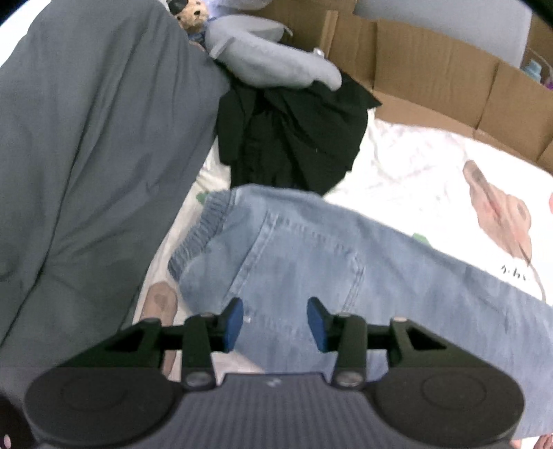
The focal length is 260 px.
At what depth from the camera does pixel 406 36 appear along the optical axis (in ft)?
1.257

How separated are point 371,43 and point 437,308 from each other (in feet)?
1.905

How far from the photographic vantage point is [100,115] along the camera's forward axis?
0.918 ft

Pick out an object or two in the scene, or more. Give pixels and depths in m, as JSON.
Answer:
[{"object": "jeans", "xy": [310, 262], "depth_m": 0.328}, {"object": "cardboard box", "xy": [431, 83], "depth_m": 0.449}]

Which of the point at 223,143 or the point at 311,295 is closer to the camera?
the point at 311,295

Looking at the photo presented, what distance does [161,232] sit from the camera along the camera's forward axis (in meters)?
0.403

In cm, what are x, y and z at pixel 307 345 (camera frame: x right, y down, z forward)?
(3.5, 13.1, 29.4)

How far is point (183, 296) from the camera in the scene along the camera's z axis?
0.314m

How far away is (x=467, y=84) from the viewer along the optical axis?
38.5 centimetres

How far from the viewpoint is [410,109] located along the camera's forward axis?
0.496 metres

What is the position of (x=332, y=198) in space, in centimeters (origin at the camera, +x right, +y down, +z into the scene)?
(8.5, -6.2, 39.5)

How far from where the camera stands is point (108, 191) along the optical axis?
1.070 feet

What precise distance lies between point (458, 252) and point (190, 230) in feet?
1.325

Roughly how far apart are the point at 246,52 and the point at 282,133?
167 millimetres

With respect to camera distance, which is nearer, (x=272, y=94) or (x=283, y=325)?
(x=283, y=325)

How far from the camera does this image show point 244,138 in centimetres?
41.1

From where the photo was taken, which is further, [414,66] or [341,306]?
[414,66]

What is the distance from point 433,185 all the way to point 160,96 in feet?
1.591
